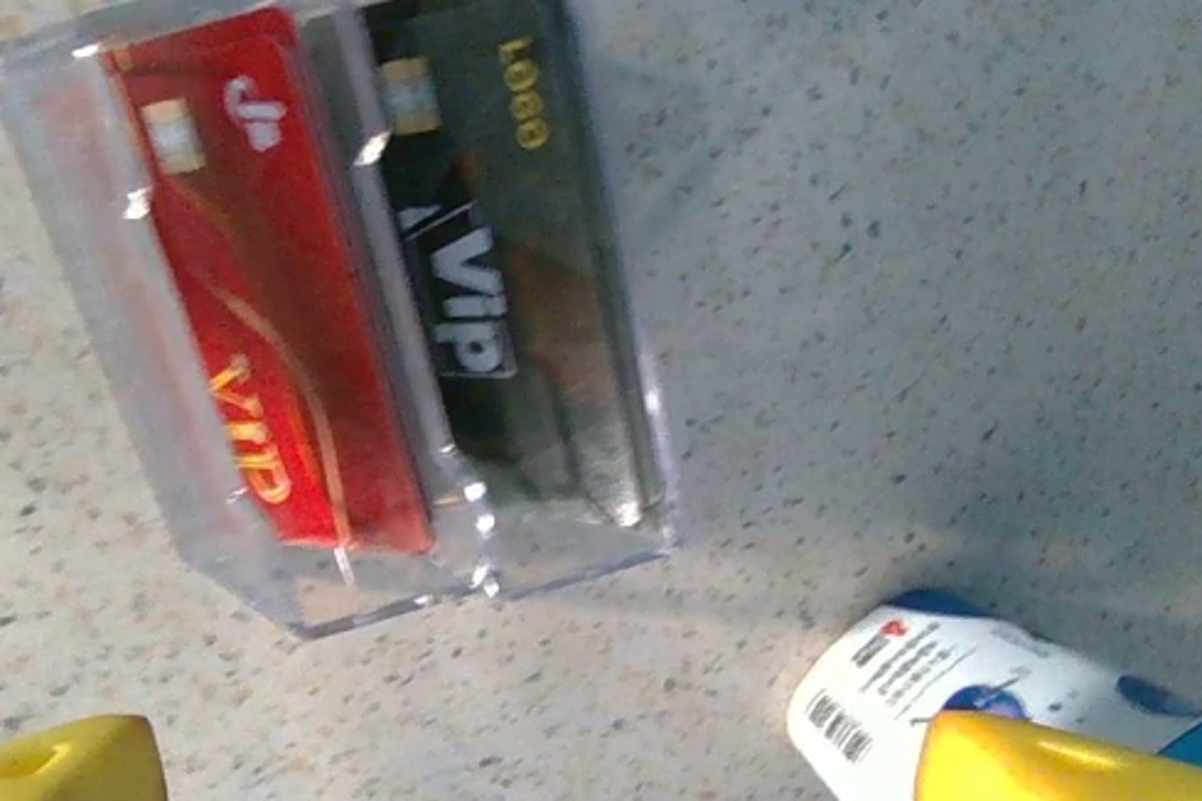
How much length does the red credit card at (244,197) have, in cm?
Measured along its longest side, the red credit card at (244,197) is about 8.8 cm.
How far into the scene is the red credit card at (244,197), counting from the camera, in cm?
The distance between the lens and the red credit card at (244,197) is 14.7 cm.
